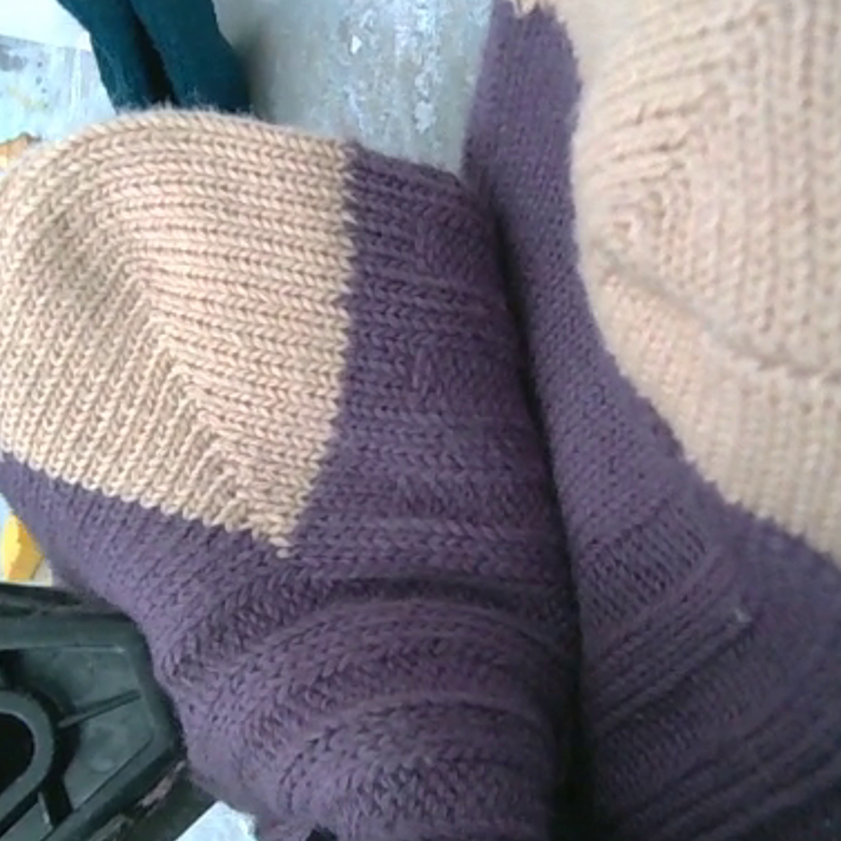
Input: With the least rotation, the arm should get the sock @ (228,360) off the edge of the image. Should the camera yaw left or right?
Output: right
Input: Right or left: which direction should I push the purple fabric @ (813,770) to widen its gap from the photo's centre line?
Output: right
